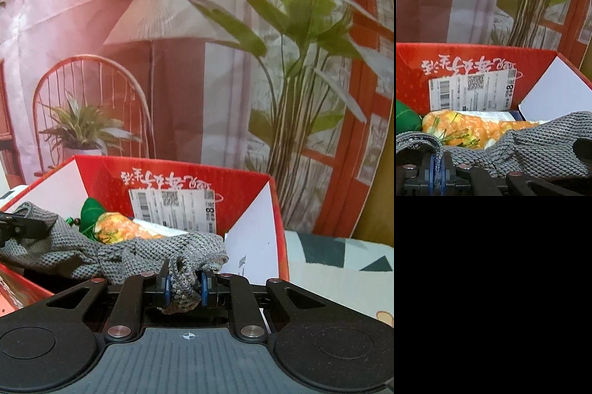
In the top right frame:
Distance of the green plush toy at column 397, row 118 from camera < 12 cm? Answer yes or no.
no
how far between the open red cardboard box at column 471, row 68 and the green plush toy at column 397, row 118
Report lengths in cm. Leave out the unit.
12.1
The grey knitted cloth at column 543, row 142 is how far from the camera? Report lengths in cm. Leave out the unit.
20.5
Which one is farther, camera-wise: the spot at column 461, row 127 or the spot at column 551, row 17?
spot at column 551, row 17
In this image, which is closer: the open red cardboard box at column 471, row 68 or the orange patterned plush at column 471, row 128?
orange patterned plush
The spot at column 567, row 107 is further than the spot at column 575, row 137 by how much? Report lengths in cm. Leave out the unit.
12.0
